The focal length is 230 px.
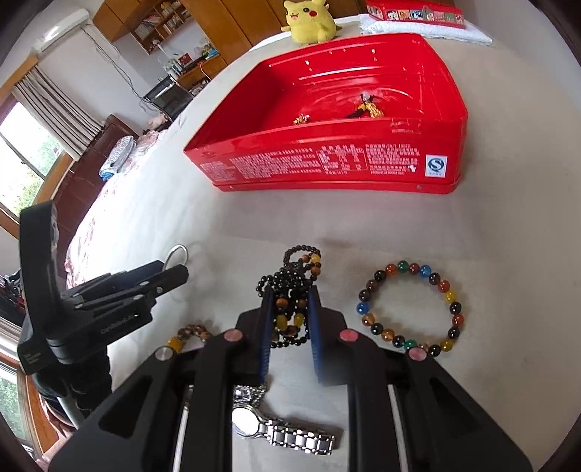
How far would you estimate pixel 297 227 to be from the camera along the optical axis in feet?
0.601

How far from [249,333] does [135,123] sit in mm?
3071

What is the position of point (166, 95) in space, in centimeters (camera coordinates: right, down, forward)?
(-126.9, -144.6, 173.0)

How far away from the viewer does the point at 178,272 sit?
184 millimetres

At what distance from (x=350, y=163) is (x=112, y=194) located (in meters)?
2.163

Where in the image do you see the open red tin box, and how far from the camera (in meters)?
(327, 166), 0.162 meters

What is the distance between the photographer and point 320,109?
10.07 inches

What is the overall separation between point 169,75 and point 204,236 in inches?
89.25

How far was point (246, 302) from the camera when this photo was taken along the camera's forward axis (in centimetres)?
17.0

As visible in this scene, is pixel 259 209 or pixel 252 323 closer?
pixel 252 323

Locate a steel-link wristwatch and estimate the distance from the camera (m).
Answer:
(252, 426), 0.113 m

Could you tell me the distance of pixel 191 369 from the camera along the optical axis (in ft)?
0.200

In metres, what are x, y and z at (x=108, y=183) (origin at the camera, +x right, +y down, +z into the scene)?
(-1.766, -0.512, 1.623)

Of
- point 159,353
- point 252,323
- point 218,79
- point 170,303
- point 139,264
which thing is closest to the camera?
point 159,353

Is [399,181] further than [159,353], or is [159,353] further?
[399,181]

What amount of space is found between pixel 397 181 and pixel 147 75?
341.4cm

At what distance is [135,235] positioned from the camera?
1.014 feet

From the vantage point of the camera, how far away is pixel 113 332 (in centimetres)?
10.0

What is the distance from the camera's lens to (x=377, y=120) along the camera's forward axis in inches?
4.42
